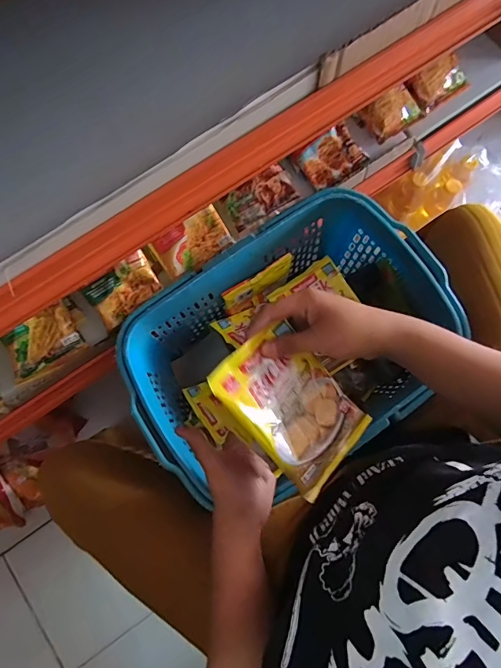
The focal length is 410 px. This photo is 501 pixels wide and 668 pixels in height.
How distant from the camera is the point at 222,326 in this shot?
60.3 cm

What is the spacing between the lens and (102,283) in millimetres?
510

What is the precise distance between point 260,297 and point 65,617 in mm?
910

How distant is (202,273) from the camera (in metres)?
0.512

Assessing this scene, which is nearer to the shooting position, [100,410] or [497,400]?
[497,400]

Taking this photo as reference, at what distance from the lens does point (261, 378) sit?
361mm

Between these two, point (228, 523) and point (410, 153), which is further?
point (410, 153)

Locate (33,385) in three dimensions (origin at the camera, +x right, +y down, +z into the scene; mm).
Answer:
(-274, 65, 511)

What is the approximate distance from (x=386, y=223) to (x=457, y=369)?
0.767ft

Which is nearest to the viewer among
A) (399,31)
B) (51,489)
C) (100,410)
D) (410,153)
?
(399,31)

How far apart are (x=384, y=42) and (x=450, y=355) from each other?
0.842 ft

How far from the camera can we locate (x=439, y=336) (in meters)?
0.351

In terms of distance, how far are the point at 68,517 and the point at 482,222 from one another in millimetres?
637

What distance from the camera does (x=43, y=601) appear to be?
94.0 cm

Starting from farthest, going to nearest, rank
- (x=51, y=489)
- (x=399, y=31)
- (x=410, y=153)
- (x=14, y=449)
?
1. (x=14, y=449)
2. (x=410, y=153)
3. (x=51, y=489)
4. (x=399, y=31)

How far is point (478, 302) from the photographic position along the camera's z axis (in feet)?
1.641

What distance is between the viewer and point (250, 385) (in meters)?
0.352

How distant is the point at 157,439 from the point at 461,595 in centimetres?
34.7

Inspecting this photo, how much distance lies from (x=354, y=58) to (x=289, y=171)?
0.258 m

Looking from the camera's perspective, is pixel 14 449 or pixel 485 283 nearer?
pixel 485 283

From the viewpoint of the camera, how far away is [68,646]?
3.050ft

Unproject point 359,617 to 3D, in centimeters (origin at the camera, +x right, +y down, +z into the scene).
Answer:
(6.1, 15.9, 22.8)

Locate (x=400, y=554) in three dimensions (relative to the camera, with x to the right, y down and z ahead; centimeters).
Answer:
(9.2, 13.5, 24.9)
